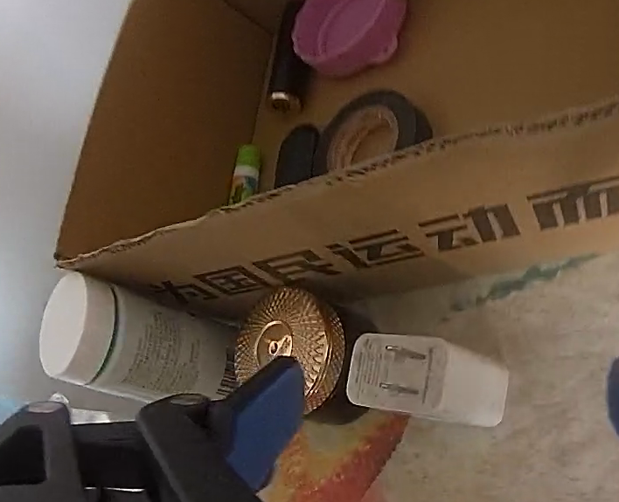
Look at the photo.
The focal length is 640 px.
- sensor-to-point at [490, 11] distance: 30.1 cm
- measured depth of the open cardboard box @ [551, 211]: 19.0 cm
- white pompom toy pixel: not in view
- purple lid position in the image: [350, 28]
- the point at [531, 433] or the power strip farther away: not in view
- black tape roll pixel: [376, 128]
